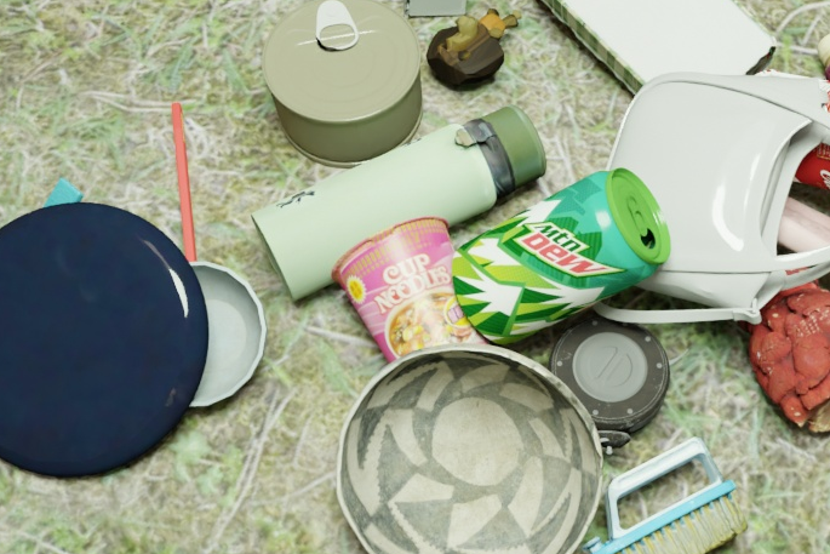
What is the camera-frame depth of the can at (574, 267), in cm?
79.6
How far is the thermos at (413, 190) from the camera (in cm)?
87.9
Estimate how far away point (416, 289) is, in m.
0.782
